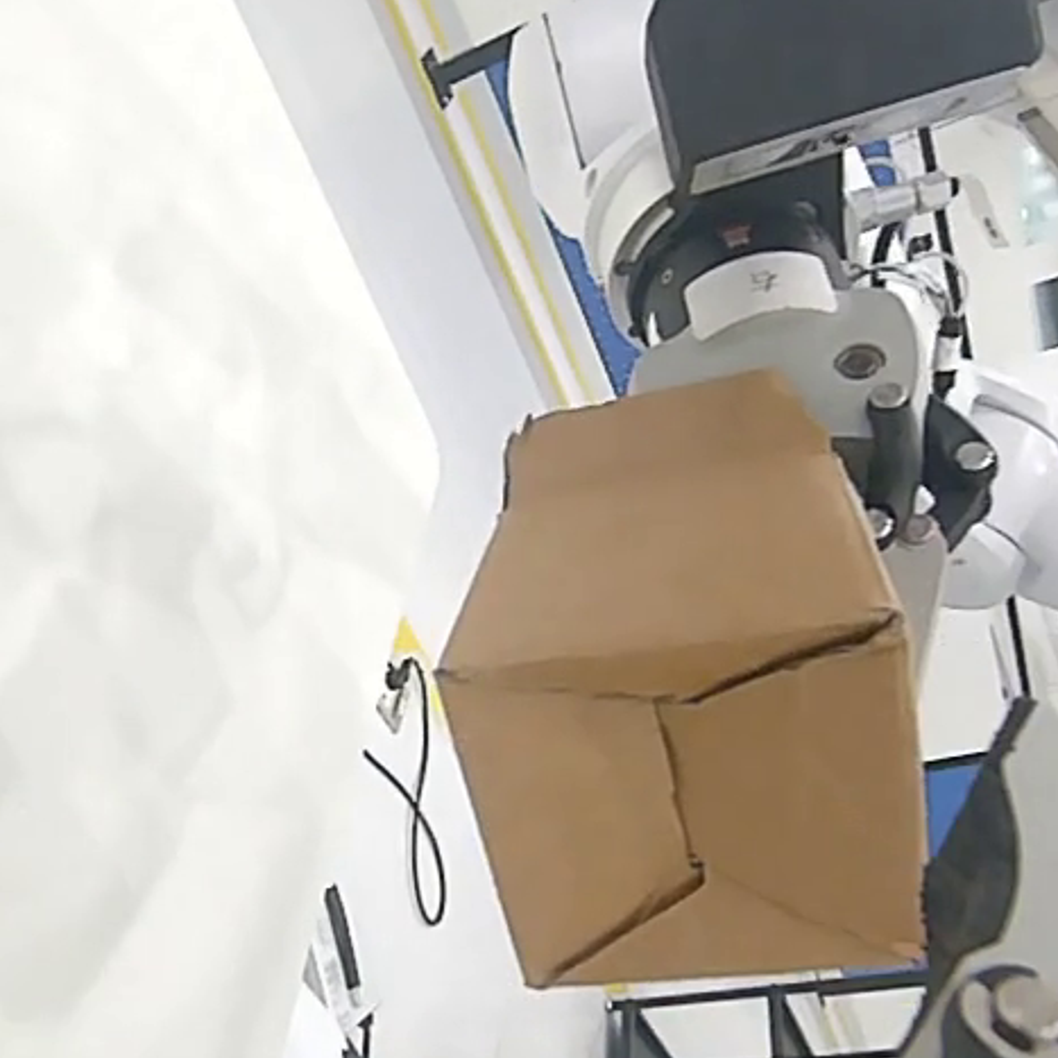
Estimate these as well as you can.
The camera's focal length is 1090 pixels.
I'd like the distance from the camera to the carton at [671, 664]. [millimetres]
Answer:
194
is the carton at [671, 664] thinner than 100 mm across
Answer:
Yes
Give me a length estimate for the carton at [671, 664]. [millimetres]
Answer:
140
